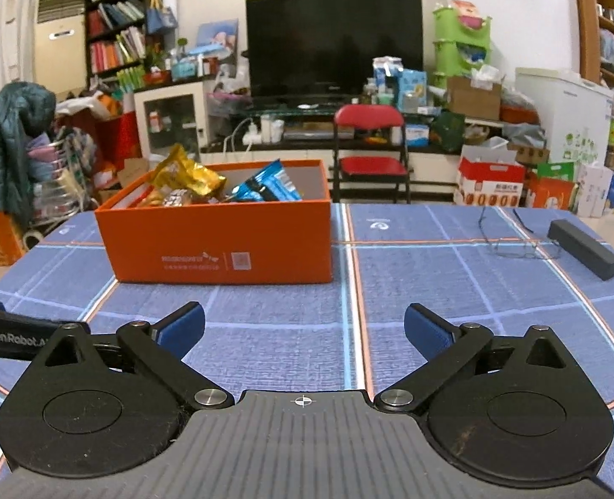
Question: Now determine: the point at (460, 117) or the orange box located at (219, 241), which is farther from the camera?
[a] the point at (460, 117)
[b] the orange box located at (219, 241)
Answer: [a]

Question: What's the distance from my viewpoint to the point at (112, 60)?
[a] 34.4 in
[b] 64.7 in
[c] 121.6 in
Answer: [b]

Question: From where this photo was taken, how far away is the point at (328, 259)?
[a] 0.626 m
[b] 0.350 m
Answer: [b]

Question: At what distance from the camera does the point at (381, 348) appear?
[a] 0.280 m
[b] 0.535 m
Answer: [a]

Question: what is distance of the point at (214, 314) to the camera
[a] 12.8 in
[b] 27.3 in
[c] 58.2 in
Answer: [a]

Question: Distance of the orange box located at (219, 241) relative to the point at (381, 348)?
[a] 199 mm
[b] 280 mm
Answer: [a]

